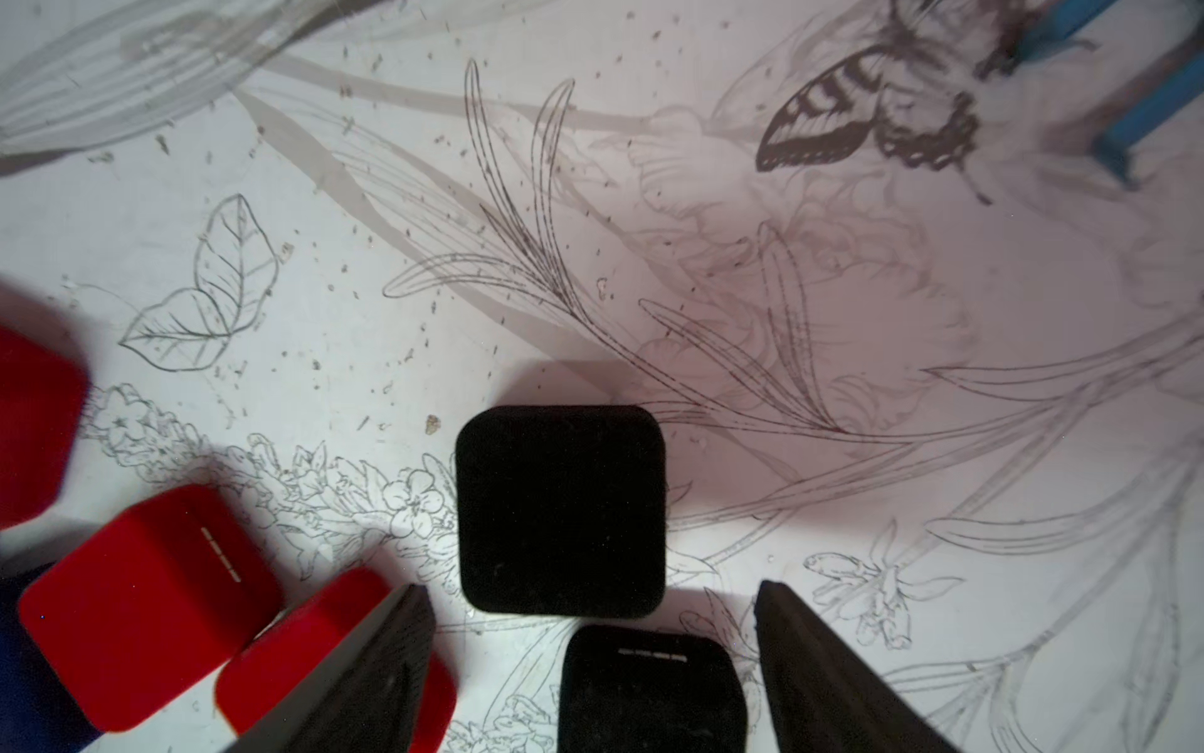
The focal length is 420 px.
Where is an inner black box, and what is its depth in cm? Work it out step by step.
Pixel: (651, 691)
Endpoints: (560, 688), (742, 688)
Size in the image = 742 - 560 = 182 px
True size ≈ 5.3 cm
Distance from the camera = focal length · true size / size in the image = 420 · 5.3 / 182 = 12.2 cm
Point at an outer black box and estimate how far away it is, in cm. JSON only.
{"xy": [560, 509], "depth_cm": 11.8}
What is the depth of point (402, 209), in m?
0.135
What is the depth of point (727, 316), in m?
0.131
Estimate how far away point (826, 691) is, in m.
0.068
